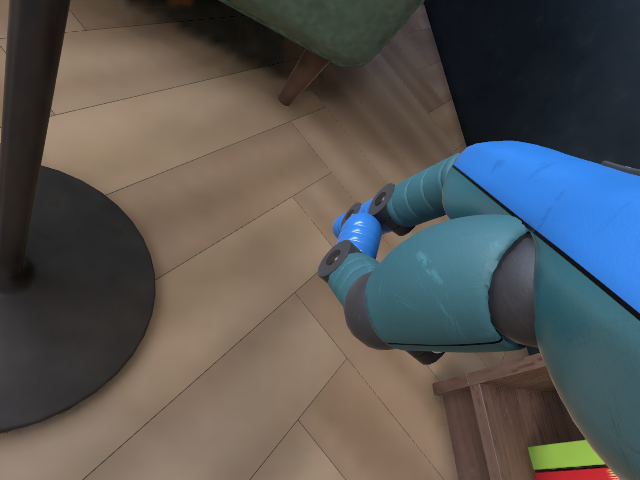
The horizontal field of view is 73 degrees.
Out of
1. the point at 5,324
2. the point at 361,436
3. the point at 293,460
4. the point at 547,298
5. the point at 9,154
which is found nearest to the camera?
the point at 547,298

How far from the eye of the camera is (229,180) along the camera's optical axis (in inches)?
25.26

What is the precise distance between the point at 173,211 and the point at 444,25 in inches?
47.15

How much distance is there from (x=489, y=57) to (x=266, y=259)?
3.095ft

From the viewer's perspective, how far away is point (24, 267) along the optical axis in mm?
405

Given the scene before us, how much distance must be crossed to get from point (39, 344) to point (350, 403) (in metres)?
0.375

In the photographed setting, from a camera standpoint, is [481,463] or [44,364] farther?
[481,463]

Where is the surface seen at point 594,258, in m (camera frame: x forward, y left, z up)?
(0.064, -0.041, -0.003)

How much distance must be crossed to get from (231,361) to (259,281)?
0.387 ft

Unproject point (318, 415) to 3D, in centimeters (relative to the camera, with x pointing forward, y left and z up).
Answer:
(54.9, 0.2, -22.4)

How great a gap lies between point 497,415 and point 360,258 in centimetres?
57.8

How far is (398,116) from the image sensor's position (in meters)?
1.028

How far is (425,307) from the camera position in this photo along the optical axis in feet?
0.301

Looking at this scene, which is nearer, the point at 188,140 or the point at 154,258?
the point at 154,258

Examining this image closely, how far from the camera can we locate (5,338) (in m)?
0.386

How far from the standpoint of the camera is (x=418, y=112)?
1098 millimetres

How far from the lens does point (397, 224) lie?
169mm

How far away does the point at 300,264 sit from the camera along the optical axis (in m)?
0.646

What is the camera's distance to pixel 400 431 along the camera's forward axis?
2.002ft

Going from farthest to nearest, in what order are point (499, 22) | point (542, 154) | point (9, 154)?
point (499, 22) → point (9, 154) → point (542, 154)

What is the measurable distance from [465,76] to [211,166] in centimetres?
91.3

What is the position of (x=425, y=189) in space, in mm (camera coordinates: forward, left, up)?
(145, -36, 17)
